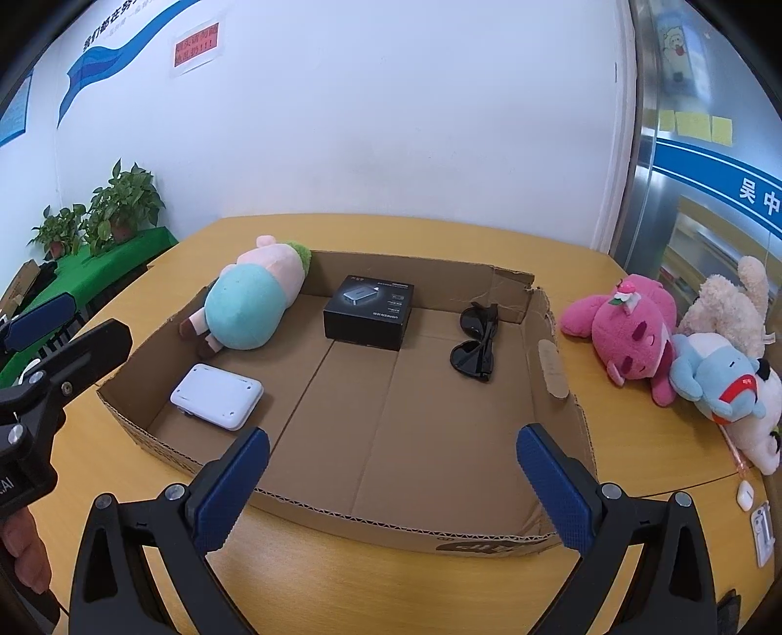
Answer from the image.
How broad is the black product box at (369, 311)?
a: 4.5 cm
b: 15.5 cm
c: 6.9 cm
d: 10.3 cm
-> d
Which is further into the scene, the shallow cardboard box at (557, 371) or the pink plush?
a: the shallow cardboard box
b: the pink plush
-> b
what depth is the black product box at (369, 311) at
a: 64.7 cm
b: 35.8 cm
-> b
